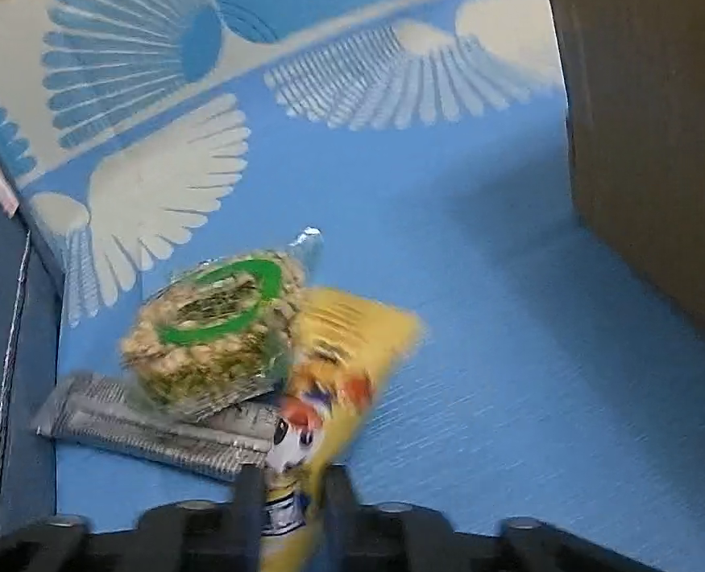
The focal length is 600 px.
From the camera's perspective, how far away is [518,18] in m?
0.409

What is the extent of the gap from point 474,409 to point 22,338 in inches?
9.43

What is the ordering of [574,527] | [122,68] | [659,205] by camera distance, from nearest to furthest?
[574,527]
[659,205]
[122,68]

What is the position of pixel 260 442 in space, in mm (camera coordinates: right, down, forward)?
(-33, 56, 208)

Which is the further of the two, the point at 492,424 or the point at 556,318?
the point at 556,318

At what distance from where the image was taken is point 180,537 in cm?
8.9

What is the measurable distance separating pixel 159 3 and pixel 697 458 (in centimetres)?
41.2

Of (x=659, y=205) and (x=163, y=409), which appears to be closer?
(x=659, y=205)

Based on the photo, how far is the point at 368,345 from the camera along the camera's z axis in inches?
6.65

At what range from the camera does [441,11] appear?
424mm

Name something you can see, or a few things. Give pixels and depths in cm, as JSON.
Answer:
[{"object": "yellow snack packet", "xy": [321, 410], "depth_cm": 15.3}, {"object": "silver wrapper", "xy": [152, 430], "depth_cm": 22.6}, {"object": "round green-ringed cracker pack", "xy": [209, 346], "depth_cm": 21.4}]

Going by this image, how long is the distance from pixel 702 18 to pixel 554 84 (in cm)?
22.7

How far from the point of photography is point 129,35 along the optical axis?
380 mm

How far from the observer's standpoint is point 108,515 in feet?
0.710

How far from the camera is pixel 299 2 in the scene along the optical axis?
40.5cm

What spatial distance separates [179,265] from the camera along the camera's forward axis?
327 mm

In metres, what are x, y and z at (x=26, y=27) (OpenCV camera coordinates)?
(-0.224, -0.189, 0.350)

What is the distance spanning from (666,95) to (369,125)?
23.5 centimetres
